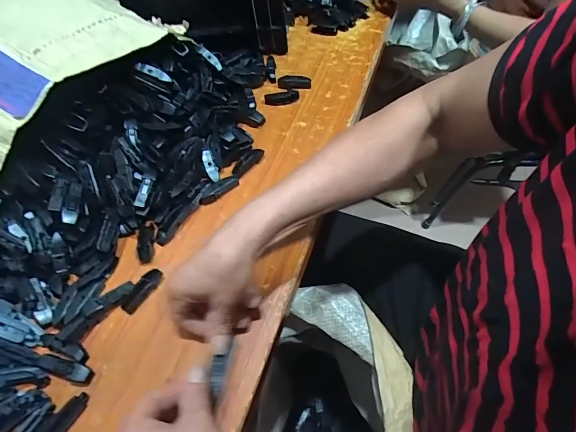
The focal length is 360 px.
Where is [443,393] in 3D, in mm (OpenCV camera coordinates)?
(134, 153, 302)

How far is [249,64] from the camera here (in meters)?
0.578

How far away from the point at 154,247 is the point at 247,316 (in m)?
0.151

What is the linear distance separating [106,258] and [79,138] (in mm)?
146

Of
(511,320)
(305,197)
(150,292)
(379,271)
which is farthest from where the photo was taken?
(379,271)

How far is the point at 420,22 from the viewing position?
2.654 feet

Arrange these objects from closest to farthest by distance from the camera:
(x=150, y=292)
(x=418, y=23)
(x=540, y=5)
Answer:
(x=150, y=292) → (x=540, y=5) → (x=418, y=23)

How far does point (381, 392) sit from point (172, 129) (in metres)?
0.406

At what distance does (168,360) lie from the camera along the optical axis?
14.85 inches

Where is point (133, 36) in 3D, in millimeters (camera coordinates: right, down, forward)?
(-191, -224, 469)

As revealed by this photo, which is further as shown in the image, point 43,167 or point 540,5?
point 540,5

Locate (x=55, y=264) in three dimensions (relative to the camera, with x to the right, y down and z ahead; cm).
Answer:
(-25.3, 5.3, 41.9)

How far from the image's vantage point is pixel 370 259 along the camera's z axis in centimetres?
53.6

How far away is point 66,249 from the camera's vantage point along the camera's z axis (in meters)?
0.431

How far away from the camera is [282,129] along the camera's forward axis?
1.757 ft

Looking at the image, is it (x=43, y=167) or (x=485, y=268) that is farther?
(x=43, y=167)

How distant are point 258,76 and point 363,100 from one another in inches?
6.58

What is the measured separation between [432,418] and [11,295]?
439 millimetres

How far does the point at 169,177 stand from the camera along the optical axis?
18.44 inches

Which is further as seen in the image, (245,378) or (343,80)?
(343,80)

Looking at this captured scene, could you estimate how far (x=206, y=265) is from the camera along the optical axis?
0.330 metres

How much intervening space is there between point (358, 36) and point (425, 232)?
64.1 cm

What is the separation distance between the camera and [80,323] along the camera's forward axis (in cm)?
38.8
